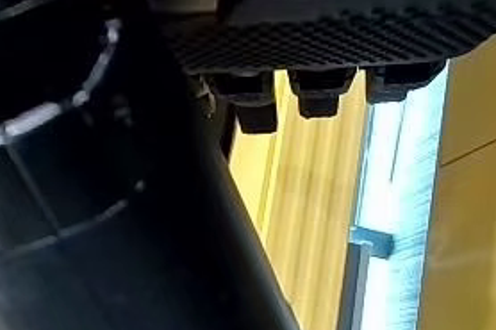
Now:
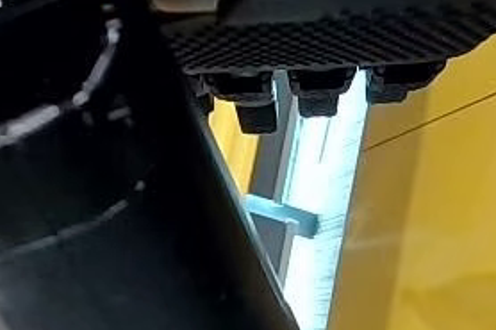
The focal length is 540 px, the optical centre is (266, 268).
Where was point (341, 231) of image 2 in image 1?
[421, 249]
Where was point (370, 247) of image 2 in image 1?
[456, 264]
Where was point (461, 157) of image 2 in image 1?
out of view
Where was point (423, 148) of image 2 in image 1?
out of view
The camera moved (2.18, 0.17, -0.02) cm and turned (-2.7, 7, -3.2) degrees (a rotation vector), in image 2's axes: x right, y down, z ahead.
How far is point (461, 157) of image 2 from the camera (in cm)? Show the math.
Match in image 1: out of view, so can't triangulate
Depth by eye ≈ 60.3 cm
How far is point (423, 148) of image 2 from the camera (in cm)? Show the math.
Match in image 1: out of view, so can't triangulate
Depth by eye ≈ 67.8 cm
